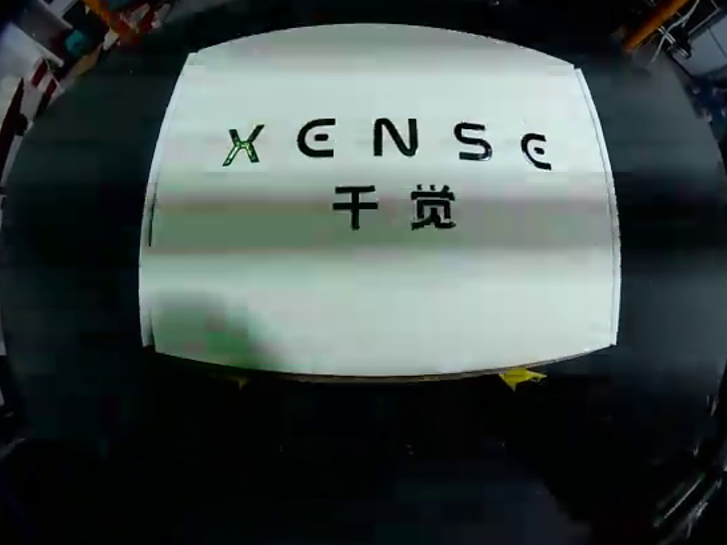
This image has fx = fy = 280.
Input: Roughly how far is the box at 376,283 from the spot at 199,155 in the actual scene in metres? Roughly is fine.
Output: around 0.08 m
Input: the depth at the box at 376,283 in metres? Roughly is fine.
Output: around 0.08 m
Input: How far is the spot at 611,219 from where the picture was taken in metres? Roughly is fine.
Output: around 0.08 m
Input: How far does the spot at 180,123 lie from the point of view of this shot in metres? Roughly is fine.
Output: around 0.08 m
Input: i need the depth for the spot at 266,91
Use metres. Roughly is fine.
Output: around 0.08 m
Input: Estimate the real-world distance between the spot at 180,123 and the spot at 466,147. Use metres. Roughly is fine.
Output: around 0.11 m
